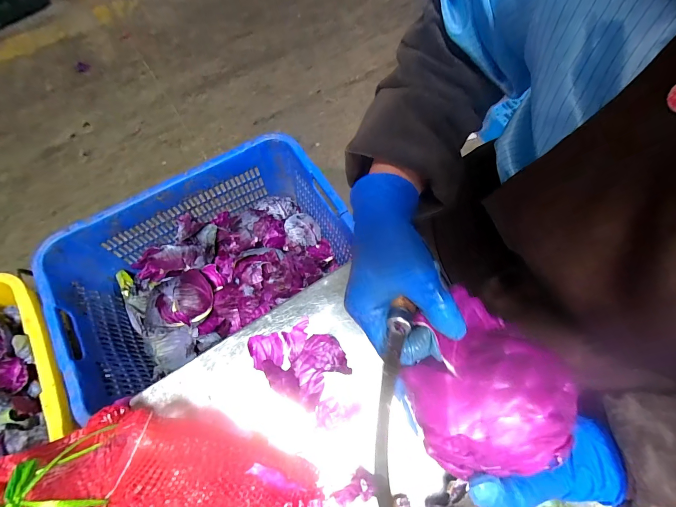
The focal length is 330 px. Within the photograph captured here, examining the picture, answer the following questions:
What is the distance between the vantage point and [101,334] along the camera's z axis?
0.763 metres

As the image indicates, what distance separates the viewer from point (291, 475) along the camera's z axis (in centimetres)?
33.7

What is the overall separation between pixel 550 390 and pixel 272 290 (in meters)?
0.609

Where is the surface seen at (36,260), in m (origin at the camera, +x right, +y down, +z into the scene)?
(-0.660, 0.016, 0.718)

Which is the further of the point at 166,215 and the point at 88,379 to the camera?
the point at 166,215

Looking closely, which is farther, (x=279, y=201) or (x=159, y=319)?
(x=279, y=201)

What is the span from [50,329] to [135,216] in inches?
11.29

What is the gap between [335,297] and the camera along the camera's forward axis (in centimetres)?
43.2

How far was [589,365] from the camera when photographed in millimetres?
283

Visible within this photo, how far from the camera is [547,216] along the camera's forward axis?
190 millimetres

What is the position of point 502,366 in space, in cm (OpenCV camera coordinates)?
(11.1, 7.6, 22.2)

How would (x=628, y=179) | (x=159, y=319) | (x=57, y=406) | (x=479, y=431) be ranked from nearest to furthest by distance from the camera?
1. (x=628, y=179)
2. (x=479, y=431)
3. (x=57, y=406)
4. (x=159, y=319)

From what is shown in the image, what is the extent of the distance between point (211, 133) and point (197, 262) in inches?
40.59

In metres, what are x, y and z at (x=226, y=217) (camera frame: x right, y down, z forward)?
(-0.316, -0.103, 0.933)

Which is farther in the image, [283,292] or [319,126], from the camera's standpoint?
[319,126]

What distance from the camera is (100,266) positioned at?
0.847m

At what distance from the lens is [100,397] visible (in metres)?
0.626

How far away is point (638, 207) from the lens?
154 millimetres

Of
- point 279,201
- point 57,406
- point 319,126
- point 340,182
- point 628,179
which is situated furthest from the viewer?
point 319,126

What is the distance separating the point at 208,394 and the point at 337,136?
4.479 feet

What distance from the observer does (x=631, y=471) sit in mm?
238

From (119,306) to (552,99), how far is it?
3.394 ft

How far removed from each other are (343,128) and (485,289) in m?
1.401
